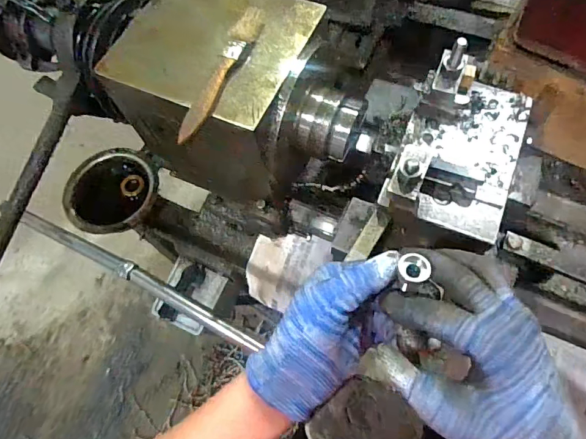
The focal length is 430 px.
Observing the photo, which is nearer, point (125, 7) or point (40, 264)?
point (125, 7)

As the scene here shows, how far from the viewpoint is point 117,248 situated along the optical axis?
1.412m

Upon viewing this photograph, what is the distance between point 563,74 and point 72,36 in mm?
578

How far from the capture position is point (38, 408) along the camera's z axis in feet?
4.296

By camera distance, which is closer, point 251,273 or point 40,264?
point 251,273

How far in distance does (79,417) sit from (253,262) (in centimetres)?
97.8

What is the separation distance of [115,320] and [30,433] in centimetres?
36.7

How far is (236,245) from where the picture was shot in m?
0.655

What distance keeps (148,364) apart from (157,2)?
1.161 meters

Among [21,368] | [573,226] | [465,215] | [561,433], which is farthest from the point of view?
[21,368]

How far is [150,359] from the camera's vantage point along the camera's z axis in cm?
133.7

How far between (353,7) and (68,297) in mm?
1311

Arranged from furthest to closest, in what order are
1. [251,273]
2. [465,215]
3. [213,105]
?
1. [251,273]
2. [465,215]
3. [213,105]

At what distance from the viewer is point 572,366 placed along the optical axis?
1.632ft

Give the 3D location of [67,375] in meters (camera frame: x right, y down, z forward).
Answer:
(-0.684, 0.466, 1.357)

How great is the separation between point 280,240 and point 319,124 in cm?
23.5

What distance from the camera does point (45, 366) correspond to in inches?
52.78

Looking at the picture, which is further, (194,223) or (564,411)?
(194,223)

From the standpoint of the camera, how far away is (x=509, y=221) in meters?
0.528

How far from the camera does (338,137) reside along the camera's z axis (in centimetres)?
40.1

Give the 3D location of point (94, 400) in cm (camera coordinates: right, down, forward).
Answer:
(-56.8, 51.0, 128.6)

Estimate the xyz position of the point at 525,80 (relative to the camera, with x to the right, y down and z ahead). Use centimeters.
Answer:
(30.1, -18.2, 53.9)

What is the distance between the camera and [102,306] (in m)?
1.401
